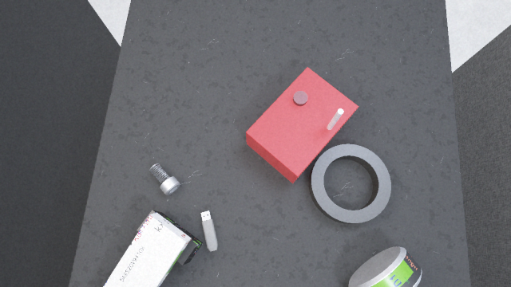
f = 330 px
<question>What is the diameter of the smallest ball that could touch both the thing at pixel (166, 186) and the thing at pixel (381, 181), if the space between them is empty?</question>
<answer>7.2 inches</answer>
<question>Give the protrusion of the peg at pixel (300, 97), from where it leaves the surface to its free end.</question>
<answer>0.3 inches</answer>
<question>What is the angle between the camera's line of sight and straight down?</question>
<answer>16 deg</answer>
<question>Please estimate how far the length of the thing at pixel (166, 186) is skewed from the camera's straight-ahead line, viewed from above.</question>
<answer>43 deg</answer>
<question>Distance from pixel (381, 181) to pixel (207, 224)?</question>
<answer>9.7 inches</answer>
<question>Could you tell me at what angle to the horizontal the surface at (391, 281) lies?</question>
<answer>7 deg</answer>
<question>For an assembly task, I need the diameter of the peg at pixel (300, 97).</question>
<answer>0.8 inches</answer>
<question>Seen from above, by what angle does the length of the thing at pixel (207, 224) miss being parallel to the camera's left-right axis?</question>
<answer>75 deg</answer>
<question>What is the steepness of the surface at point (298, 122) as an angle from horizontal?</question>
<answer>0 deg</answer>
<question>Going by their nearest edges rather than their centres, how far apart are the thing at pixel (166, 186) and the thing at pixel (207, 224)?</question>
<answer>1.9 inches</answer>
